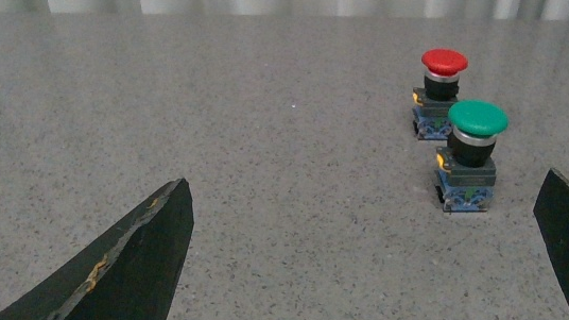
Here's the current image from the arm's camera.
the green button at (468, 158) side relative to gripper (left/right) ... Right.
jaw tips to the green button at (468, 158) forward along the gripper's pointing direction ... 150 mm.
